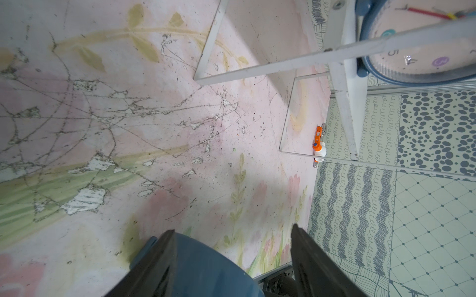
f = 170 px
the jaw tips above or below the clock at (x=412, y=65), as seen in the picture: Below.
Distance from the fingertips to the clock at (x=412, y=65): 23.0 cm.
